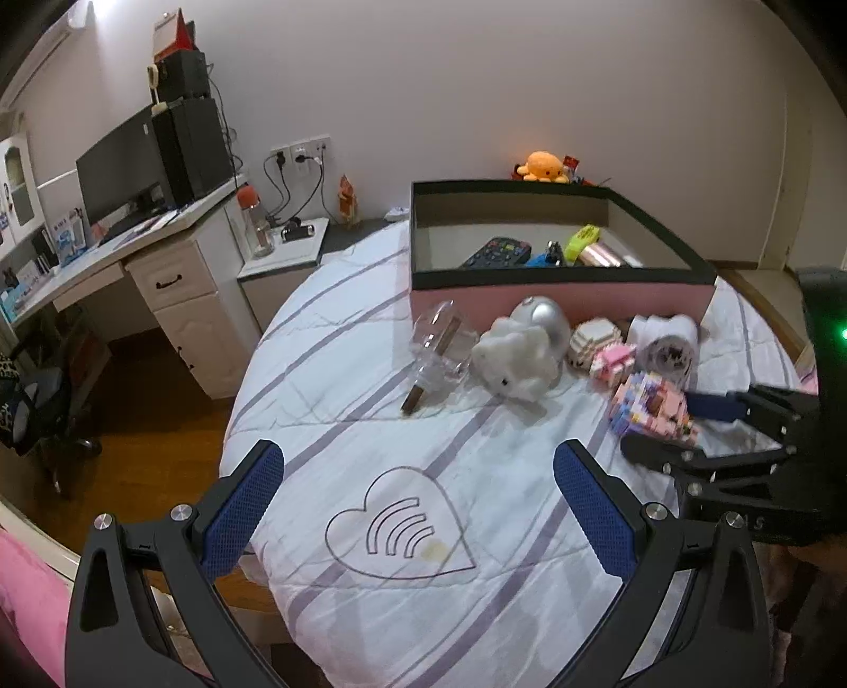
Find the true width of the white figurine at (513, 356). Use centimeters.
I'd say 4.9 cm.

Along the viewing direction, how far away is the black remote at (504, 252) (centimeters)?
Around 29.5 cm.

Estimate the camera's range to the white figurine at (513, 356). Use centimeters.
17.2 cm.

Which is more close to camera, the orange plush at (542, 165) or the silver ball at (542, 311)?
The nearer one is the silver ball.

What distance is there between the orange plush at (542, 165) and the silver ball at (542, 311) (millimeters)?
My estimate is 1133 mm.

